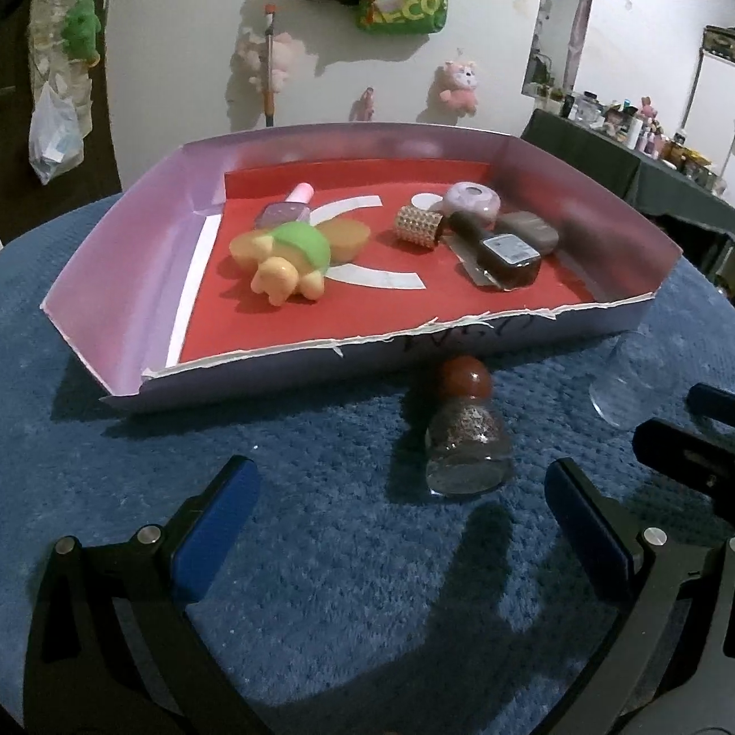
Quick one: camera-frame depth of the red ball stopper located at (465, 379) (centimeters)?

Approx. 13.3 centimeters.

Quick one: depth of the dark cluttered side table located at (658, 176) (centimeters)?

Approx. 86.7 centimeters.

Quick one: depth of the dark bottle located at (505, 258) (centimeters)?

Approx. 20.0 centimeters.

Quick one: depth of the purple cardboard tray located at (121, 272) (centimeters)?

Approx. 13.3 centimeters.

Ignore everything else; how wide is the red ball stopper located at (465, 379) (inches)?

Approx. 0.8 inches.

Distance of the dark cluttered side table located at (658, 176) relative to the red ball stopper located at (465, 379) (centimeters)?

Approx. 134.8 centimeters.

